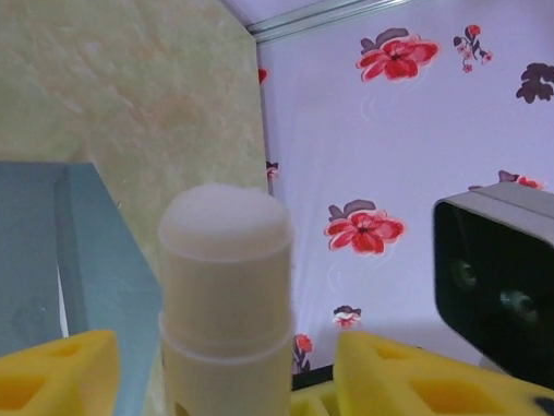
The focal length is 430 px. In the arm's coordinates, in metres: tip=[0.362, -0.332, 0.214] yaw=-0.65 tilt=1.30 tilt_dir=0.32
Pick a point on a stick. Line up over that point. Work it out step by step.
Stick: at (223, 257)
Going straight down, the gripper lands: left of the image
Gap right in the image ≈ -0.025 m, ignoring height (the point only appears right of the landing spot because of the viewpoint)
Gap up in the image ≈ 0.008 m
Image right, in the arm's axes = (cos(yaw), sin(yaw)) = (cos(-0.65), sin(-0.65)) = (0.796, -0.605)
Image up, in the arm's axes = (-sin(yaw), cos(yaw)) = (0.605, 0.796)
Move = gap right · image right + gap up · image up = -0.025 · (0.796, -0.605) + 0.008 · (0.605, 0.796) = (-0.015, 0.021) m
New position = tip + move = (0.362, -0.332) + (-0.015, 0.021) = (0.347, -0.311) m
Length of the move = √((-0.015)² + 0.021²) = 0.026 m
Already lined up (within 0.02 m)? 0.026 ≥ 0.02, so no
